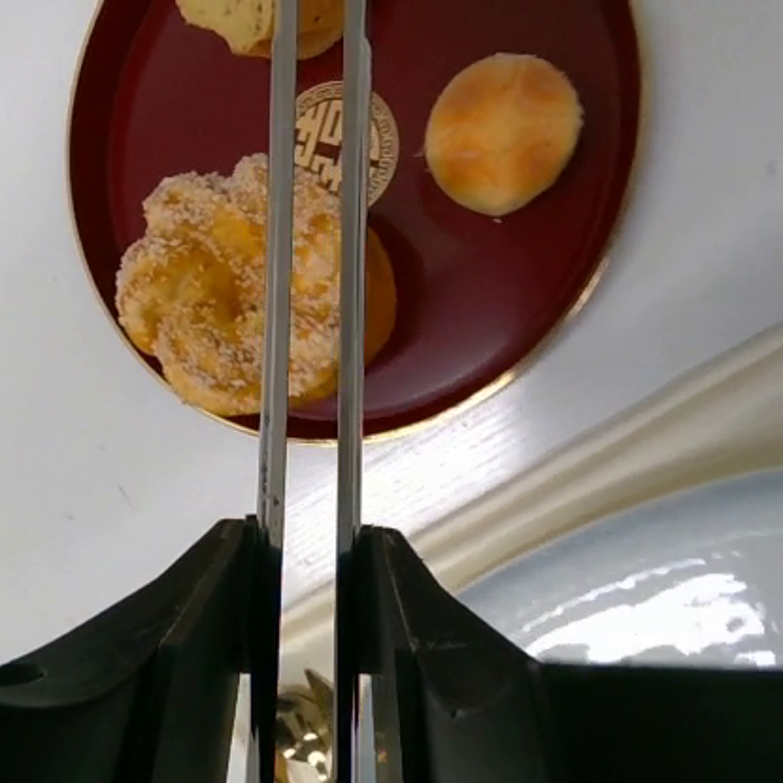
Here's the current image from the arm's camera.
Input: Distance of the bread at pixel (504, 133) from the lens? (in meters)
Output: The bread at pixel (504, 133) appears at a camera distance of 0.316 meters.
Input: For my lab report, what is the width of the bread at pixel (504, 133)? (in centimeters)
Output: The bread at pixel (504, 133) is approximately 6.3 centimeters in width.
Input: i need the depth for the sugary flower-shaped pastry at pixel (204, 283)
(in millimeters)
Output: The range from the camera to the sugary flower-shaped pastry at pixel (204, 283) is 345 millimeters.
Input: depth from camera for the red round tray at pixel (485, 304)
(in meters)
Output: The estimated depth of the red round tray at pixel (485, 304) from the camera is 0.362 meters.
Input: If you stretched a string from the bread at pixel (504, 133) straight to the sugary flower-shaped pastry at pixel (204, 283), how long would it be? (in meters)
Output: As the crow flies, the bread at pixel (504, 133) to the sugary flower-shaped pastry at pixel (204, 283) is 0.149 meters.
